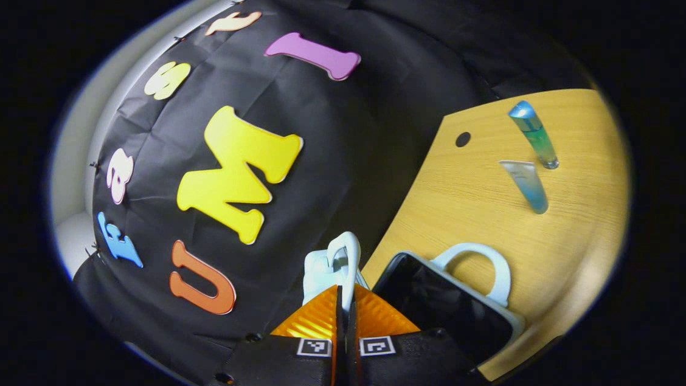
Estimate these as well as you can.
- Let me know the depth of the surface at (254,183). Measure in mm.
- 461 mm
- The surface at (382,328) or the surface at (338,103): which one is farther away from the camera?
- the surface at (338,103)
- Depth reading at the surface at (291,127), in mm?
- 467 mm
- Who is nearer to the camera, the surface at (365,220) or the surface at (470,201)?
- the surface at (470,201)
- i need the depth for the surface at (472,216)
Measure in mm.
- 330 mm
